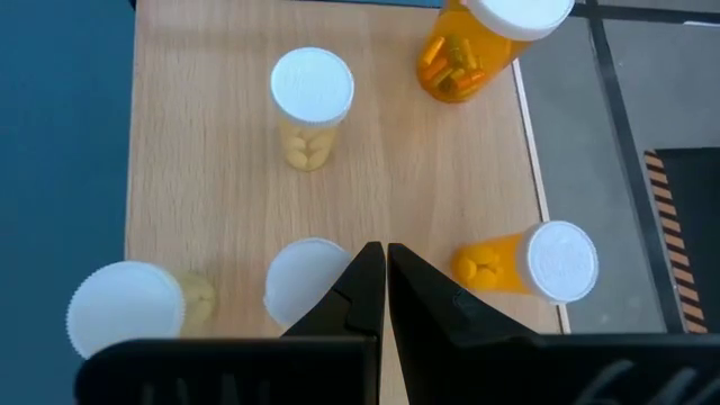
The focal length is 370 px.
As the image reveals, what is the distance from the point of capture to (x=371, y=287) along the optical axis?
0.250 feet

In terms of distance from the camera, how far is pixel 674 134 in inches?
59.86

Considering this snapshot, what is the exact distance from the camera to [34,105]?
29.6 cm

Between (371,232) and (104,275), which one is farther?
(371,232)

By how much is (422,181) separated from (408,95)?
4.7 cm

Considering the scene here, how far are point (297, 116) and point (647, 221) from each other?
5.618 ft

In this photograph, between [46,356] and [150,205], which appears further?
[46,356]

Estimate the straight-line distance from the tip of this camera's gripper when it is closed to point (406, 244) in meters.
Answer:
0.067

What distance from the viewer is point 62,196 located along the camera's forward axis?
0.937 ft

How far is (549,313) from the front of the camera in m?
0.180

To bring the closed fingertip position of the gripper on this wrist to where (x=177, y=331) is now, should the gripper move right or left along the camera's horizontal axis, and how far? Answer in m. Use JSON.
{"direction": "left", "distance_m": 0.058}

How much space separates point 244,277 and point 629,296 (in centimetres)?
157.1

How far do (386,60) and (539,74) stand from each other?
1518mm

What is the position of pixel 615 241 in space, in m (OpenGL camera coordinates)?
(0.958, -0.146, -1.351)

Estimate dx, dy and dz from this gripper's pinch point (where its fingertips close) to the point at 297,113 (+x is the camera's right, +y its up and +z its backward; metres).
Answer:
(-0.029, 0.046, -0.005)

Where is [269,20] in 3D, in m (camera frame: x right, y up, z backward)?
(-0.046, 0.094, -0.189)

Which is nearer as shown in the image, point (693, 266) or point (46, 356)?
point (46, 356)

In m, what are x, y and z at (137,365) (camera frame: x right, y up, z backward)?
(-0.020, -0.015, -0.034)

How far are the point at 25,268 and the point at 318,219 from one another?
0.832 ft

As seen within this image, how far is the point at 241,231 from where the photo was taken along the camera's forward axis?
0.163 meters

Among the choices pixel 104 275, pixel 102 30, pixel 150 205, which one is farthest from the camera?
pixel 102 30

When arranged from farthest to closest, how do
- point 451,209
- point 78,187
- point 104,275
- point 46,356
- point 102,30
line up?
point 102,30, point 78,187, point 46,356, point 451,209, point 104,275

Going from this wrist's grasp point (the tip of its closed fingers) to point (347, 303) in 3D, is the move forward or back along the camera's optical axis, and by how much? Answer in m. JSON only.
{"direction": "back", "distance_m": 0.040}

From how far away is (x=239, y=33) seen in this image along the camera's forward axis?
0.185 m

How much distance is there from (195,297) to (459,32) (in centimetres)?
15.1

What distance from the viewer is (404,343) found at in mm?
87

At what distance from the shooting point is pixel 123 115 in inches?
12.10
